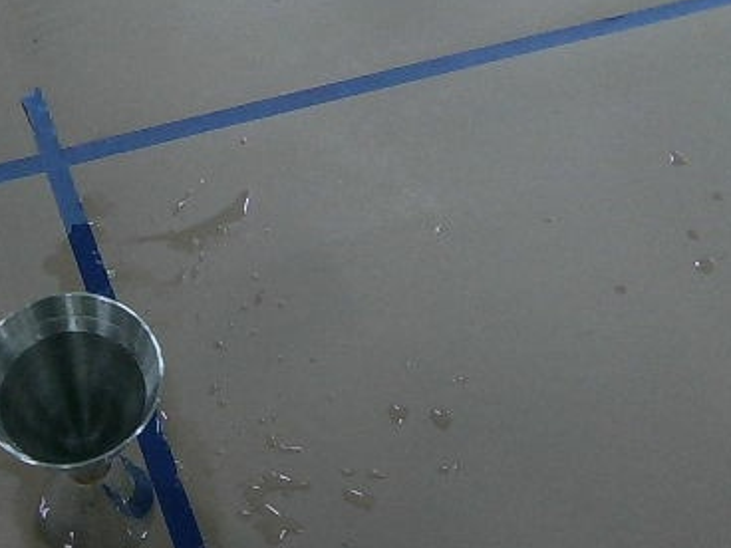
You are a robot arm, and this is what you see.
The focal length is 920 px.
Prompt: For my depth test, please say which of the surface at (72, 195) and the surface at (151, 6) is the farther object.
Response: The surface at (151, 6).

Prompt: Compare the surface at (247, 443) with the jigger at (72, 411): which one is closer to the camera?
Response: The jigger at (72, 411).

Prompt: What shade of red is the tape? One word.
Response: Blue

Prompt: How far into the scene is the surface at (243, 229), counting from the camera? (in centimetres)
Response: Approximately 39.6 cm.

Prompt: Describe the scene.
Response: A shiny, flared cup holding liquid stands at the lower left of a dull grey-brown surface. Two strips of blue tape cross near the upper left, one of them running down behind the cup. Drops and small splashes of clear liquid are scattered over the surface.

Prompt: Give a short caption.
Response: Shiny cup on a wet, taped surface

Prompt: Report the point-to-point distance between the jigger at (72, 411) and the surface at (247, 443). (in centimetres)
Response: Approximately 10.1 cm.

